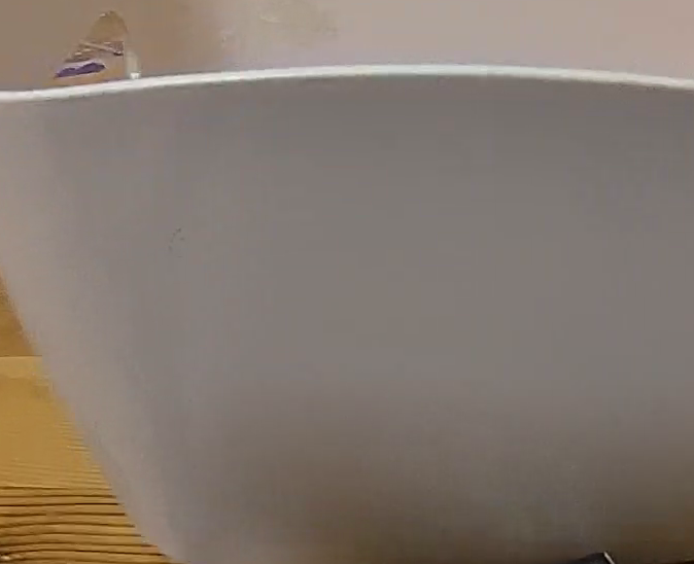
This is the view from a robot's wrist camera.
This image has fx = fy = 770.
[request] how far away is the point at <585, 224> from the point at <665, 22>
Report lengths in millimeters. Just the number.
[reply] 225
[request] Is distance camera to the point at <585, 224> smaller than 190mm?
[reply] Yes.
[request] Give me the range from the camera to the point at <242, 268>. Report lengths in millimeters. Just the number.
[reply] 88
